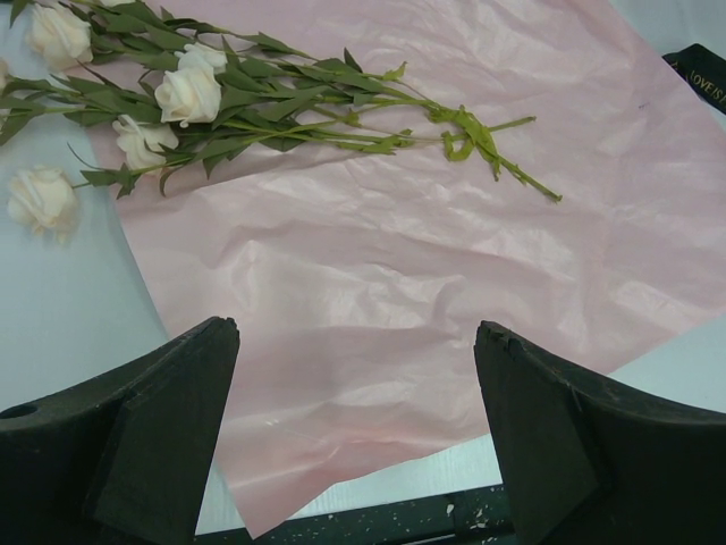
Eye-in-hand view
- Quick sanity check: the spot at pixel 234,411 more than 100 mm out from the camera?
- Yes
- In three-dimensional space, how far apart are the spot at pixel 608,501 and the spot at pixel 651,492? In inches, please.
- 0.4 in
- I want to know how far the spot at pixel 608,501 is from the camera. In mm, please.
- 71 mm
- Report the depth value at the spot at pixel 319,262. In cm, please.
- 34.2 cm
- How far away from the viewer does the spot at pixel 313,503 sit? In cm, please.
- 30.9 cm
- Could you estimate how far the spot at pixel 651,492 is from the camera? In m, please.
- 0.061 m
